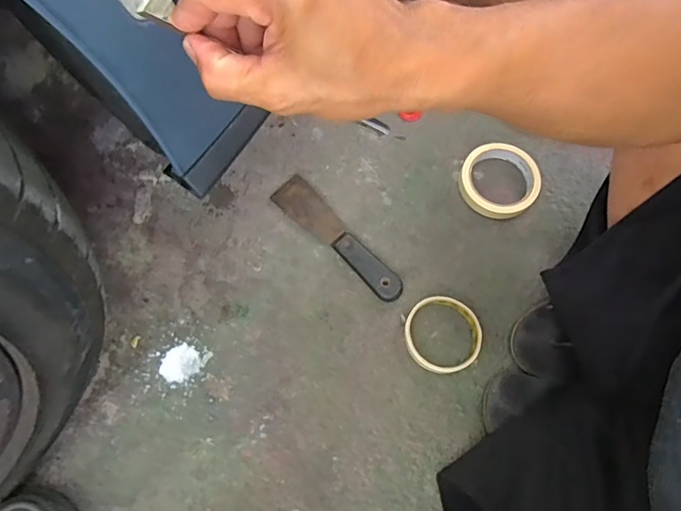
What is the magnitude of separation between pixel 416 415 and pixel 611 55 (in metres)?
0.39

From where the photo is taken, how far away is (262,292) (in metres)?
0.56

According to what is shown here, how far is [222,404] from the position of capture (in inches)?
20.56

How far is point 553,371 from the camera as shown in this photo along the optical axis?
20.26 inches

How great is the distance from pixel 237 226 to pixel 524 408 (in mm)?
387

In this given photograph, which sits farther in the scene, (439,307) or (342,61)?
(439,307)

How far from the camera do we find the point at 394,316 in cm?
55.5

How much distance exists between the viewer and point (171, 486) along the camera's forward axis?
49.3cm

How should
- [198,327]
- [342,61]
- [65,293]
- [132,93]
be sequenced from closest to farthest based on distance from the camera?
1. [342,61]
2. [132,93]
3. [65,293]
4. [198,327]

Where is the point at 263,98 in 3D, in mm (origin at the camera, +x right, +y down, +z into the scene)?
(-39, -80, 247)

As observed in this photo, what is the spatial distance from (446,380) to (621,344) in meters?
0.18

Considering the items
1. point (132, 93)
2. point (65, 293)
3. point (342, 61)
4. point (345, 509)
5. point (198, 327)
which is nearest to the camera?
point (342, 61)

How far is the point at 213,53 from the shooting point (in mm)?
240

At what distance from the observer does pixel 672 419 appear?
0.986ft

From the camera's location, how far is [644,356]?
0.41 meters

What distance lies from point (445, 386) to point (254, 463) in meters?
0.22

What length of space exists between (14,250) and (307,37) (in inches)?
7.40

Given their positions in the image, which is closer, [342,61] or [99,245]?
[342,61]

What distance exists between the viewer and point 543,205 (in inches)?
23.68

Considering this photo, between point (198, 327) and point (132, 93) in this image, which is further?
point (198, 327)

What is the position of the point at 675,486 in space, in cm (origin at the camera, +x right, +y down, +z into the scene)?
(19.6, 13.5, 27.6)

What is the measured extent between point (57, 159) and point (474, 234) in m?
0.54

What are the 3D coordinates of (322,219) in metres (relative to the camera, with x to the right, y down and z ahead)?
(-0.021, -0.044, 0.583)
